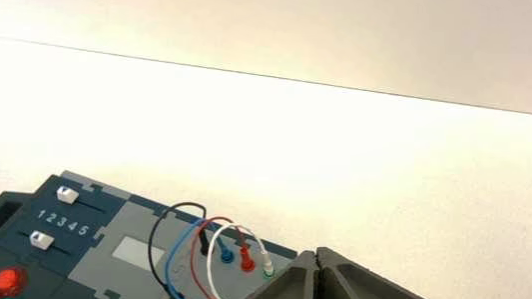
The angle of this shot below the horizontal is 47 deg.
